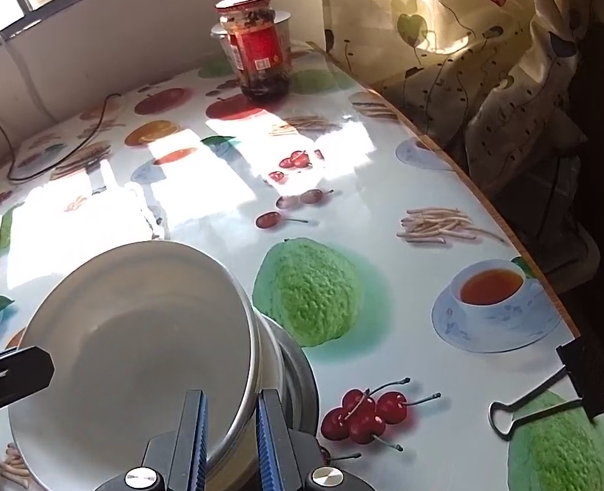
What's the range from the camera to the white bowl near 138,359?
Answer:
15.6 cm
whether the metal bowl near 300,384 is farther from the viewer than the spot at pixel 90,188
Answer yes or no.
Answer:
no
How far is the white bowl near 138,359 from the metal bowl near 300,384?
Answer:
7.5 cm
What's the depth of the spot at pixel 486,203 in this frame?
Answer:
29.9 cm
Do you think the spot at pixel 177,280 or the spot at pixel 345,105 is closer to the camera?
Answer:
the spot at pixel 177,280
